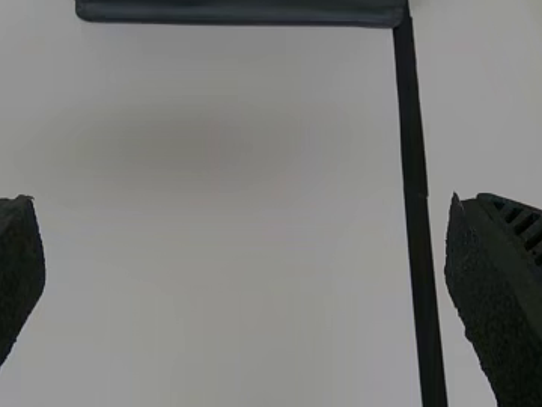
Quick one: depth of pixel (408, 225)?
around 45.9 centimetres
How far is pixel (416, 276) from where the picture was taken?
around 44.4 centimetres
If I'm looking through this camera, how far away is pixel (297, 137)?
around 48.8 centimetres
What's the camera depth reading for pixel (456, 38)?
around 52.6 centimetres
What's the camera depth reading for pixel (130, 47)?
around 52.3 centimetres
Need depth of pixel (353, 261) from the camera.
around 44.9 centimetres
